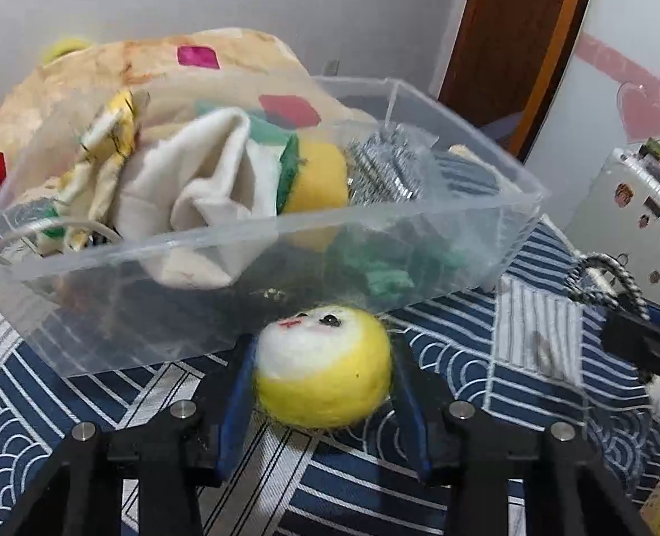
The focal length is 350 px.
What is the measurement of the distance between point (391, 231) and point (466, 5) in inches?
92.16

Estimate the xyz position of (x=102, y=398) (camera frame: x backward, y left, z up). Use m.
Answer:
(-0.120, 0.099, -0.058)

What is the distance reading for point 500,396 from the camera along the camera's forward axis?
15.5 cm

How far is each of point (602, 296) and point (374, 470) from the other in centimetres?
12.7

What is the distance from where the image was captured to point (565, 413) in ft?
0.493

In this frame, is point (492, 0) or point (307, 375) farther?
point (492, 0)

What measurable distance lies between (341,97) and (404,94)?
4.8 cm

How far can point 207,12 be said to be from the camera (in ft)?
3.563

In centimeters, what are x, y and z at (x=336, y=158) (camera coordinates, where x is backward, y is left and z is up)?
(-16.7, -0.3, 5.4)

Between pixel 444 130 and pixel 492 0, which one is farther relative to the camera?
pixel 492 0

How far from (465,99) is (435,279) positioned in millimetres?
2233

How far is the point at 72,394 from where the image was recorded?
4.57 inches

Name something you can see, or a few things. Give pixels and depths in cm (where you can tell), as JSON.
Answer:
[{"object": "silvery metallic scrubber", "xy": [386, 167], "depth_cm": 16.7}, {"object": "white cabinet", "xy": [658, 217]}, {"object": "clear plastic bin", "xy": [223, 297]}, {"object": "cream cloth", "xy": [205, 173], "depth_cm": 11.6}, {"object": "yellow-and-white felt ball", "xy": [323, 368], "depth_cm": 9.8}]

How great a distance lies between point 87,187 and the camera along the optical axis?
3.62 inches

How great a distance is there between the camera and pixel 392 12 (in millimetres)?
1532

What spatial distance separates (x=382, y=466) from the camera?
0.127 meters

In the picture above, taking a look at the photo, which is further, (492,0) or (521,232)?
(492,0)

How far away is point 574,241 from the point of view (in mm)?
715
